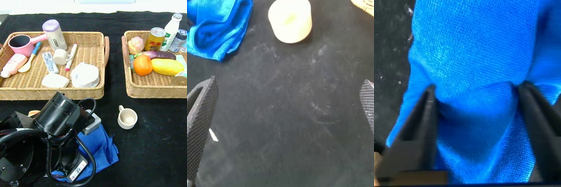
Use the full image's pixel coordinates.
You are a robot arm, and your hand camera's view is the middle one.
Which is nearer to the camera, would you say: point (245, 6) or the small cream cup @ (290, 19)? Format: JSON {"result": "small cream cup @ (290, 19)"}
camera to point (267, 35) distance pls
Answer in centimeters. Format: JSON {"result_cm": 29.5}
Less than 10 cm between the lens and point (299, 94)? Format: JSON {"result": false}
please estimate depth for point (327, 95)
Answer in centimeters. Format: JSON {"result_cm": 24.2}
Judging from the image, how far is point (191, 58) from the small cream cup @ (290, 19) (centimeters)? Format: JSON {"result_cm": 17.2}
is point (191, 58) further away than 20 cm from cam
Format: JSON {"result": true}
